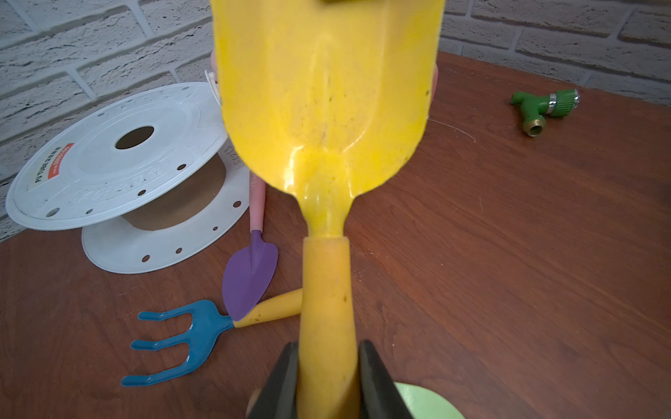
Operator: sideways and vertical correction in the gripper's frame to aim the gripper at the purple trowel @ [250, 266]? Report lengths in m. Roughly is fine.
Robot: Left: 0.10 meters, down: 0.10 meters
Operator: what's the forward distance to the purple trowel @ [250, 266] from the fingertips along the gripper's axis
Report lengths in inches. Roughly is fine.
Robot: About 7 inches
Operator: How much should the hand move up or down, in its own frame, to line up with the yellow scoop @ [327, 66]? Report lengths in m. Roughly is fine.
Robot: Up: 0.10 meters
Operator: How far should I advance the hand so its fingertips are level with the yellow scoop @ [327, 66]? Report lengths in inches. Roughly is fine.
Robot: About 2 inches
